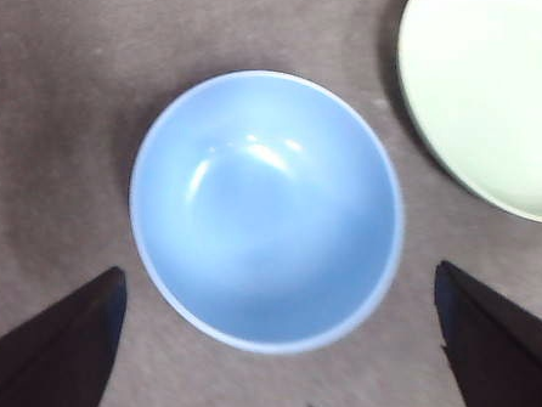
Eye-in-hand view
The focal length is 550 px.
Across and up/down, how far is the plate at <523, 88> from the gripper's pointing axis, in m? Right: 0.176 meters, down: 0.031 meters.
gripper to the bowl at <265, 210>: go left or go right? Left.
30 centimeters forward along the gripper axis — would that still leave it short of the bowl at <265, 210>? No.
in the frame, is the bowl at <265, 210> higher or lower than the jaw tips Higher.
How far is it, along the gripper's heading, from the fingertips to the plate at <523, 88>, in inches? About 11.5 inches.
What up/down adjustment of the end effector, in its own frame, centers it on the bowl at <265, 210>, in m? Down: 0.073 meters.
